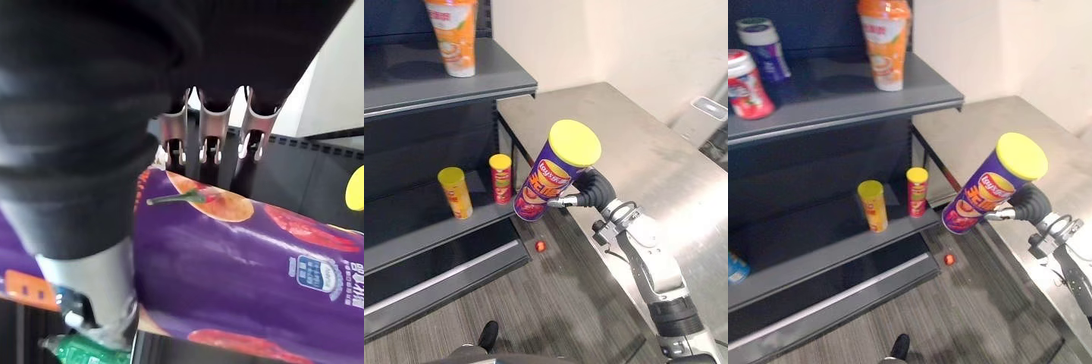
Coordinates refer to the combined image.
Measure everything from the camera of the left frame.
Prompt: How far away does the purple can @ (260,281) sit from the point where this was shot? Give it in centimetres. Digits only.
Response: 8.1

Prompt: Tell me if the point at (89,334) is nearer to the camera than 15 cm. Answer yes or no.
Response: Yes

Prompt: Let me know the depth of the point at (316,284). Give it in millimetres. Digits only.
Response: 83

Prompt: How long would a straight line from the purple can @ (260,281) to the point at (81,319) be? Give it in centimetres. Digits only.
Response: 6.0

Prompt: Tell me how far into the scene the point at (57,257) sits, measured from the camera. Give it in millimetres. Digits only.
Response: 60

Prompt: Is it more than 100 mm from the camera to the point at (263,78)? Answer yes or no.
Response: No

